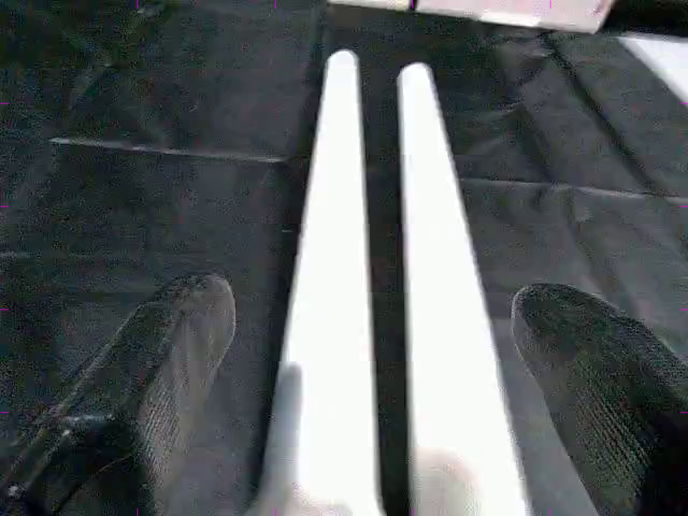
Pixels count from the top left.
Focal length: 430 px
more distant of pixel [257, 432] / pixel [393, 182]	Pixel [393, 182].
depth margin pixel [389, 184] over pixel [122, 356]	23.2 cm.
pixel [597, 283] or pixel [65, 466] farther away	Pixel [597, 283].
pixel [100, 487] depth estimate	5.6 cm.
